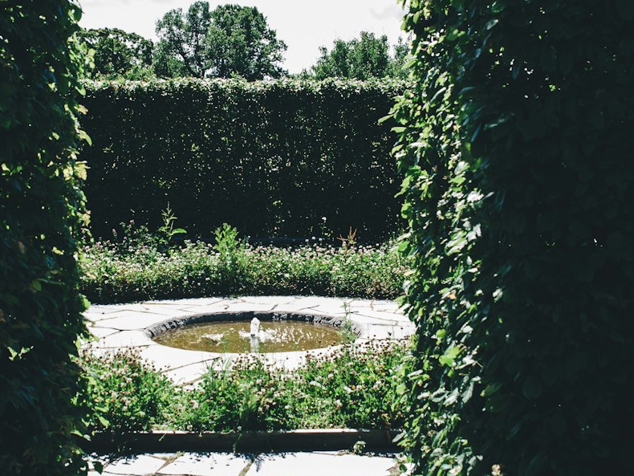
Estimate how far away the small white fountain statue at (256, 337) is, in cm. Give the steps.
Opposite edges: (255, 317), (255, 352)
Real span ≈ 35.6 cm
Span in pixels = 352 - 317 = 35 px
Focal length ≈ 740 px
Depth = focal length · real span / span in pixels = 740 · 35.6 / 35 = 752.7 cm
